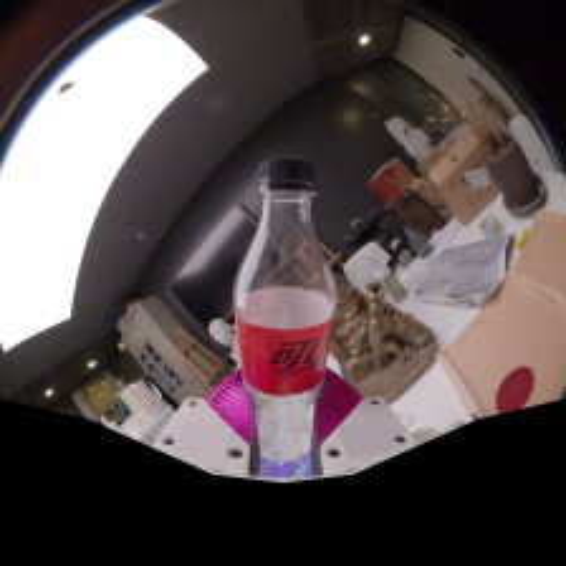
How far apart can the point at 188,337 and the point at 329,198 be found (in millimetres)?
2505

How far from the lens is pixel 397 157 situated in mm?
1672

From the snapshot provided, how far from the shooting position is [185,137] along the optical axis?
1579mm

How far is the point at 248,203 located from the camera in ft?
8.058

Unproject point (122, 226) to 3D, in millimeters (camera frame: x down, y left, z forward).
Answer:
(-585, 1702, 1796)

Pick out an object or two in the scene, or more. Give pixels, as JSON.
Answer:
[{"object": "clear plastic bottle", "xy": [284, 317]}]

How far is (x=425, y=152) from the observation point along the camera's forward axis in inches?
64.37

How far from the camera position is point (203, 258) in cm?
257.8

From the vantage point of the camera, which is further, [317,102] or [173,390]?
[173,390]

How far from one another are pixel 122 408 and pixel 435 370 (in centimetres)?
230.6

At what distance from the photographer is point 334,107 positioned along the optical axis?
2055mm

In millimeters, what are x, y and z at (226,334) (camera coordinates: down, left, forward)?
(614, 674, 2446)

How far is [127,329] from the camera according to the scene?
8.836 ft

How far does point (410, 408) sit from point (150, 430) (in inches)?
68.14

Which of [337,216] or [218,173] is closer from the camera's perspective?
[337,216]

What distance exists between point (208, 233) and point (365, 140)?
2.217m

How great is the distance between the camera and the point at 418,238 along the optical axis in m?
0.803

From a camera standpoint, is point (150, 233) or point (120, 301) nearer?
point (150, 233)
